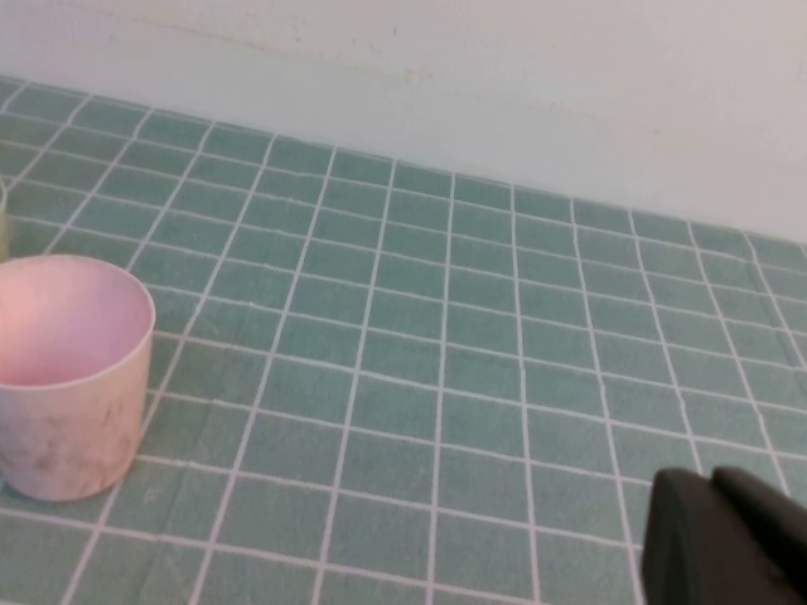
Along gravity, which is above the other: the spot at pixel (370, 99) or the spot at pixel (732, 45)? The spot at pixel (732, 45)
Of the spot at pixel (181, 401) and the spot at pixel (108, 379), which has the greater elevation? The spot at pixel (108, 379)
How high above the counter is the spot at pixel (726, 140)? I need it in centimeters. Approximately 6.5 centimeters
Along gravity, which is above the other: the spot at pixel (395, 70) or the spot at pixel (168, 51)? The spot at pixel (395, 70)
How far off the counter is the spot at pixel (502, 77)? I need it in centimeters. Approximately 7.3 centimeters
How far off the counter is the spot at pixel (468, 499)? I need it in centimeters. Approximately 0.0 centimeters
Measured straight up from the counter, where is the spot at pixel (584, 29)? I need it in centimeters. Approximately 11.5 centimeters
